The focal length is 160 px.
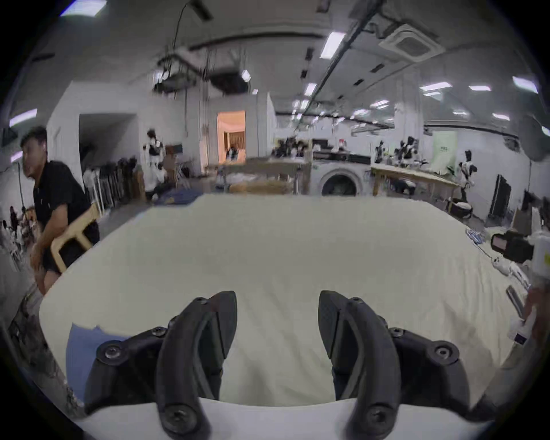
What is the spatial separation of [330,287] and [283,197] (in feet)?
2.290

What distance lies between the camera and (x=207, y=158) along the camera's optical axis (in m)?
5.855

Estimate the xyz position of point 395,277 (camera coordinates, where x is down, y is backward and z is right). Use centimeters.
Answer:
(14.5, -32.8, 30.6)

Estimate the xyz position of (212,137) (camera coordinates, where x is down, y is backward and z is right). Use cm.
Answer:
(-328.8, -560.0, -248.4)

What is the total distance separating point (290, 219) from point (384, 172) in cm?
129.5

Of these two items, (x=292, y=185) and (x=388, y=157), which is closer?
(x=292, y=185)

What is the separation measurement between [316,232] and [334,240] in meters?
0.077

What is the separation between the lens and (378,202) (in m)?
0.897

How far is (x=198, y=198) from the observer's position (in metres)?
0.944

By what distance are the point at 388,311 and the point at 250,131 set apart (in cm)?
648.1

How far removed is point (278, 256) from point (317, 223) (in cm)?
26.2

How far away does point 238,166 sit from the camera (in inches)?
56.61

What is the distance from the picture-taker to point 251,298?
0.983 ft

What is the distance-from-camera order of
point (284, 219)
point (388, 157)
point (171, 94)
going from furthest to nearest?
1. point (388, 157)
2. point (171, 94)
3. point (284, 219)

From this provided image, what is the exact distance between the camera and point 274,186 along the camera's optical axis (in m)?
1.799

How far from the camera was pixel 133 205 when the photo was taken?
2.793 m

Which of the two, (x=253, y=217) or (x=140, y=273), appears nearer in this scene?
(x=140, y=273)

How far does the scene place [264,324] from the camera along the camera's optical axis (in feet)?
0.811

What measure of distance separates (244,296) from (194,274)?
145 millimetres

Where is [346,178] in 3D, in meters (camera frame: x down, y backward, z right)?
(-0.390, -1.398, 0.667)

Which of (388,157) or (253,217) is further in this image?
(388,157)

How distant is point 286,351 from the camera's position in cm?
19.9

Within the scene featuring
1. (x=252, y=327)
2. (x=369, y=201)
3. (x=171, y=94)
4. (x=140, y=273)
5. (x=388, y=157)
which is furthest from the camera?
(x=388, y=157)
